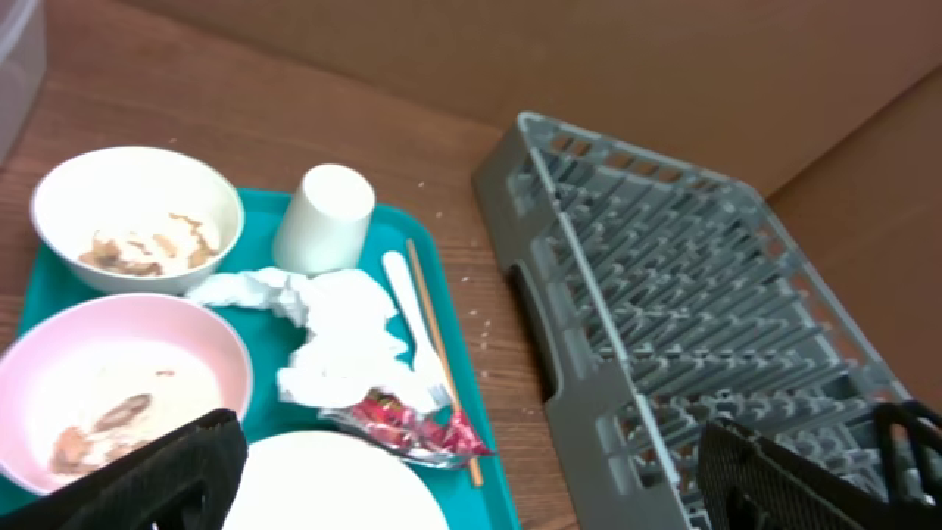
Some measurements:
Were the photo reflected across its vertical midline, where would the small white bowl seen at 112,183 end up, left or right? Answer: right
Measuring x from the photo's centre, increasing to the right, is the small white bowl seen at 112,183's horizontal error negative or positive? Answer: negative
